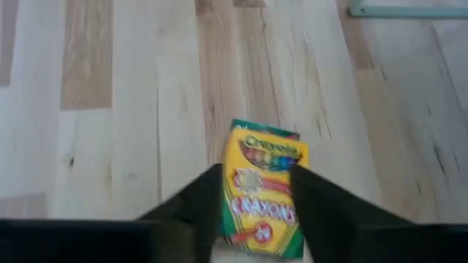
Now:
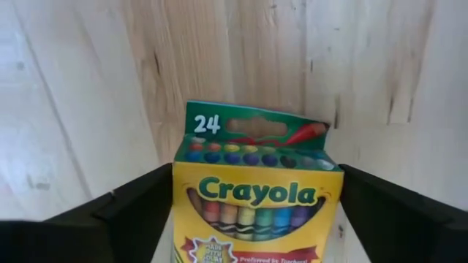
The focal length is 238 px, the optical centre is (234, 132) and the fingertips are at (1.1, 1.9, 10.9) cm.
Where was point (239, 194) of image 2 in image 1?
[264, 145]
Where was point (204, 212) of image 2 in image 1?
[246, 153]
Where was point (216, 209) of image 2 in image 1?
[252, 151]
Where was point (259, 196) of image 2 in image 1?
[273, 148]
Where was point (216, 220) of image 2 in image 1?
[252, 157]
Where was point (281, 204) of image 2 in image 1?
[283, 154]
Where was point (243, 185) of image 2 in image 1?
[265, 141]
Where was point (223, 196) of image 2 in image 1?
[256, 145]
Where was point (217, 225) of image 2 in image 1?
[252, 160]
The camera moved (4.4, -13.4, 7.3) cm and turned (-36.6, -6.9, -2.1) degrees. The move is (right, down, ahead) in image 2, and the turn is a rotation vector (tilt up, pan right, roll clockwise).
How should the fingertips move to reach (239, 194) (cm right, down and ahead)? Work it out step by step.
In image 1: (264, 145)
Lens distortion: small
With the camera's turn undone = (264, 145) rotated by (36.6, 6.9, 2.1) degrees = (307, -25)
Disparity in y = -25 − 194 = -219 px
Pixels from centre = -25 − 132 = -157 px
Depth = (focal length × move down − pixels from centre × move ahead) ÷ disparity = (238 × (-13.4) − (-157) × 7.3) ÷ (-219) = (-3189.2 − (-1146.1)) ÷ (-219) = -2043.1 ÷ (-219) = 9.3 cm
Right of the camera = (x − centre x) × depth ÷ focal length = (239 − 234) × 9.3 ÷ 238 = 0.2 cm
Down from the camera = (y − centre y) × depth ÷ focal length = (194 − 132) × 9.3 ÷ 238 = 2.4 cm
Offset = (right, down, depth) − fingertips = (0.2, 2.4, 9.3) − (1.1, 1.9, 10.9) = (-0.9, 0.5, -1.6) cm
Between the fingers? yes
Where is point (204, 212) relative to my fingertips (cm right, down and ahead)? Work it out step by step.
In image 1: (246, 153)
Lens distortion: small
With the camera's turn undone = (246, 153) rotated by (36.6, 6.9, 2.1) degrees = (283, -14)
Disparity in y = -14 − 212 = -226 px
Pixels from centre = -14 − 132 = -146 px
Depth = (focal length × move down − pixels from centre × move ahead) ÷ disparity = (238 × (-13.4) − (-146) × 7.3) ÷ (-226) = (-3189.2 − (-1065.8)) ÷ (-226) = -2123.4 ÷ (-226) = 9.4 cm
Right of the camera = (x − centre x) × depth ÷ focal length = (204 − 234) × 9.4 ÷ 238 = -1.2 cm
Down from the camera = (y − centre y) × depth ÷ focal length = (212 − 132) × 9.4 ÷ 238 = 3.2 cm
Offset = (right, down, depth) − fingertips = (-1.2, 3.2, 9.4) − (1.1, 1.9, 10.9) = (-2.3, 1.3, -1.5) cm
Between the fingers? maybe
